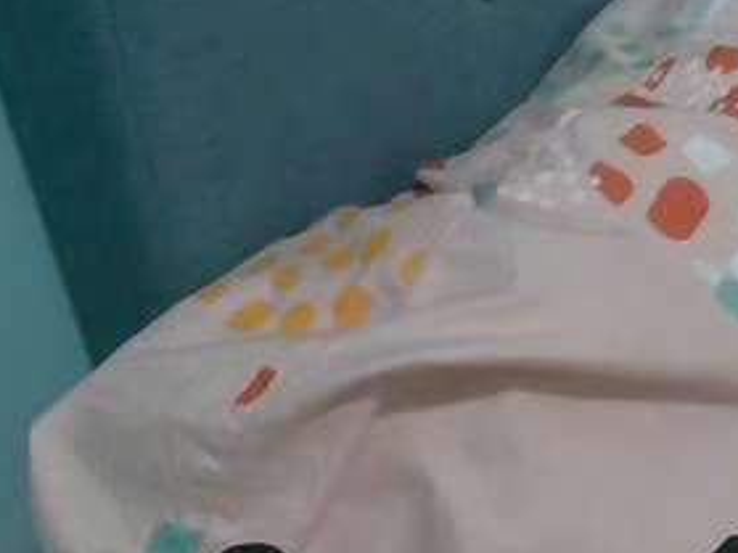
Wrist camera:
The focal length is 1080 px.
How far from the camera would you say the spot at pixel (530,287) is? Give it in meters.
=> Maybe 0.390 m.
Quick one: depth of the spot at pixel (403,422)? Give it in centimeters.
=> Close to 39.1 cm.
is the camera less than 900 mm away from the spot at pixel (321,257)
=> yep
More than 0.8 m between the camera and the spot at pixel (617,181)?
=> nope
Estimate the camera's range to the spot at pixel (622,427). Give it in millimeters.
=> 399 mm from the camera.
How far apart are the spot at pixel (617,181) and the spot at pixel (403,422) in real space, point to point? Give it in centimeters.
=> It's about 15.9 cm.
